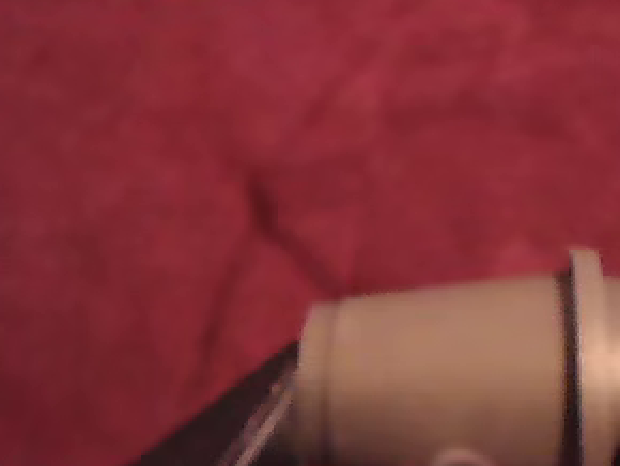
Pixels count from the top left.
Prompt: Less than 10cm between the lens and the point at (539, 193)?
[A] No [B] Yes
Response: [A] No

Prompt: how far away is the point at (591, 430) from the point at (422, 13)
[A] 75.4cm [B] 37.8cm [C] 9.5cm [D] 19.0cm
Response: [D] 19.0cm

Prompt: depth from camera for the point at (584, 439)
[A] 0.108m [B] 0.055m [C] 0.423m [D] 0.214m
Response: [A] 0.108m

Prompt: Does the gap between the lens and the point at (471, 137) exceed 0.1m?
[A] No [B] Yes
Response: [B] Yes

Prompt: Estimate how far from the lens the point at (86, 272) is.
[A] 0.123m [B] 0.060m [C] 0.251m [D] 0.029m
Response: [C] 0.251m

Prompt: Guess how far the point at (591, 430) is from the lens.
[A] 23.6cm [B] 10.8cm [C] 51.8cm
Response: [B] 10.8cm

